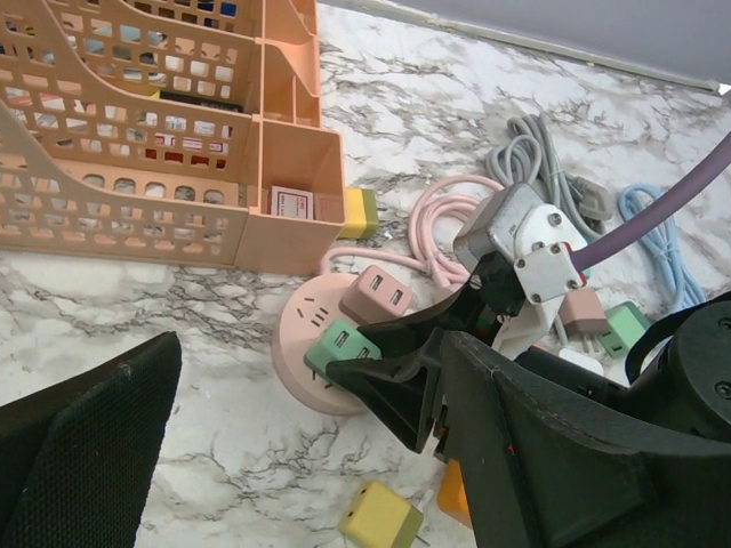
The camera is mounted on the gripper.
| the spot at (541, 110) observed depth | 64 cm. |
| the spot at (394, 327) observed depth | 32 cm. |
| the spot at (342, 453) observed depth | 37 cm. |
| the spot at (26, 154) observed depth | 26 cm. |
